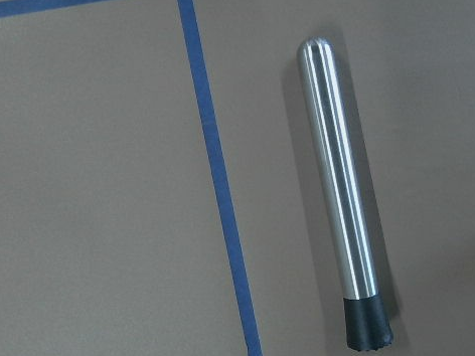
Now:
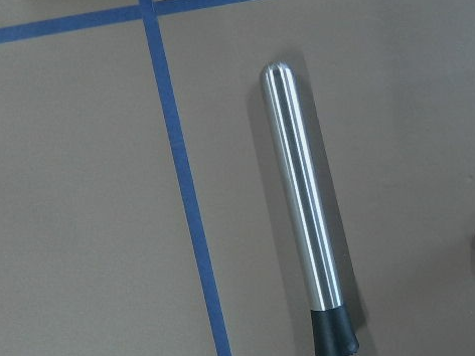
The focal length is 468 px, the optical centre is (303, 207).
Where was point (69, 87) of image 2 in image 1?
[98, 61]
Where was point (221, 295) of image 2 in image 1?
[251, 280]
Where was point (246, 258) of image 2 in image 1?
[277, 243]
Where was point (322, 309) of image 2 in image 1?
[356, 298]
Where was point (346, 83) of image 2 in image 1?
[386, 62]
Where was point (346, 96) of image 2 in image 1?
[386, 75]
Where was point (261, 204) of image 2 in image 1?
[294, 187]
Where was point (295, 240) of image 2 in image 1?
[328, 226]
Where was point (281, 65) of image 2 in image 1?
[320, 41]
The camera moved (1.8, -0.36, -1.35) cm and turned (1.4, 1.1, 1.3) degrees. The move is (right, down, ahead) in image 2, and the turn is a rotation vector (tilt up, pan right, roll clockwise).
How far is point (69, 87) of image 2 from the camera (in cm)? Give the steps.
In image 1: (98, 61)
Lens distortion: small
Without the rotation = (98, 61) rotated by (-1.4, -1.1, -1.3) degrees = (86, 77)
Shift in x = 86 - 69 = 17 px
Pixels from centre = 86 - 303 = -217 px
Depth = (focal length · move right - pixels from centre · move ahead) / shift = (468 · 1.8 - (-217) · (-1.35)) / 17 = (842.4 - 292.95) / 17 = 549.45 / 17 = 32.3 cm
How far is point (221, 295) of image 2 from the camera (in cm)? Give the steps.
In image 1: (251, 280)
Lens distortion: small
Without the rotation = (251, 280) rotated by (-1.4, -1.1, -1.3) degrees = (243, 293)
Shift in x = 243 - 221 = 22 px
Pixels from centre = 243 - 303 = -60 px
Depth = (focal length · move right - pixels from centre · move ahead) / shift = (468 · 1.8 - (-60) · (-1.35)) / 22 = (842.4 - 81) / 22 = 761.4 / 22 = 34.6 cm
